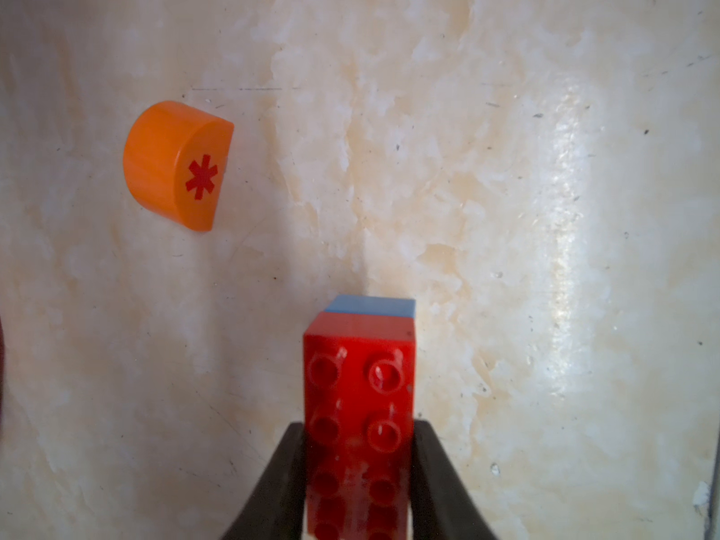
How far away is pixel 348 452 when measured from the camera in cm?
8.4

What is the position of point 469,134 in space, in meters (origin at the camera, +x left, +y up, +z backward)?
(-0.055, 0.064, -0.154)

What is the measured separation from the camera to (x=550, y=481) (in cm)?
17.6

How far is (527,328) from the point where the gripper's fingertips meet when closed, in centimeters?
11.5

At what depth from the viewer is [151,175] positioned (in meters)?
0.152

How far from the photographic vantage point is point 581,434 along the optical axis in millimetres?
168

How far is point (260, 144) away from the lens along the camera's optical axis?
0.580ft

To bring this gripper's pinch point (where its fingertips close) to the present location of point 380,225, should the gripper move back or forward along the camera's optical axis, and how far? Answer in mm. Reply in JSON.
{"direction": "forward", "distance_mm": 75}

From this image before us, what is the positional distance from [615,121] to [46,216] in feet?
1.168

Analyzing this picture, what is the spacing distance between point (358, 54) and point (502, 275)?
133 millimetres

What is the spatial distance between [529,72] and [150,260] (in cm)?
24.6

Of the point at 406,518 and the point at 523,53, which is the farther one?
the point at 523,53

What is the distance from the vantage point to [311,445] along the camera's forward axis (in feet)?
0.281

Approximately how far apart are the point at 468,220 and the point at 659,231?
0.282 ft

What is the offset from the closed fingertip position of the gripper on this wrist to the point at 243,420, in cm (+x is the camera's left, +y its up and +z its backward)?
(8.0, -4.9, -11.7)

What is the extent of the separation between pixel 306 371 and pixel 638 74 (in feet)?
0.604

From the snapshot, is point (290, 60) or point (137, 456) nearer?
point (290, 60)

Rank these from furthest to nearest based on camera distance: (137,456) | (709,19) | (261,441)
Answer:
(137,456)
(261,441)
(709,19)

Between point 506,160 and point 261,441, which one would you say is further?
point 261,441

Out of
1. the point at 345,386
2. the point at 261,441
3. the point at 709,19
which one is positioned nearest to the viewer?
the point at 345,386

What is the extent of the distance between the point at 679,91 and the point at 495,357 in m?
0.141

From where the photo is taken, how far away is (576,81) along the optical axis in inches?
5.56

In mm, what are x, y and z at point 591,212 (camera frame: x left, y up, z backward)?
(-113, 26, -149)

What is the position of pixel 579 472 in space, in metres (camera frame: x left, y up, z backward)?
(-0.122, -0.106, -0.172)

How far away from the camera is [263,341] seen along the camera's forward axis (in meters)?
0.198

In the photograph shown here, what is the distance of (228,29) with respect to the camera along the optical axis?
169 millimetres

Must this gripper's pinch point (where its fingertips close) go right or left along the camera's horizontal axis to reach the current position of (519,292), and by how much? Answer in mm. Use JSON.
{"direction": "right", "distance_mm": 85}
